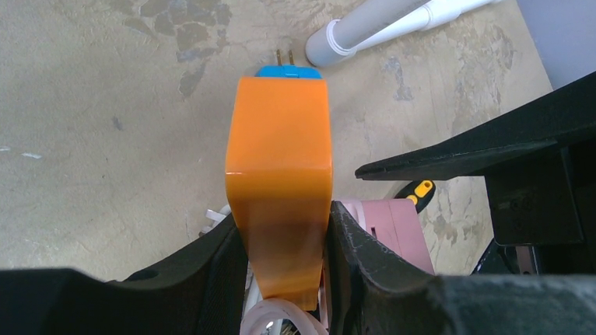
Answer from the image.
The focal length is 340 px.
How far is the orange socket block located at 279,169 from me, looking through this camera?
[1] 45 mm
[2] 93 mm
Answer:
[2]
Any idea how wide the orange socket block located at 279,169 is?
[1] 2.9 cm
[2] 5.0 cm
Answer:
[1]
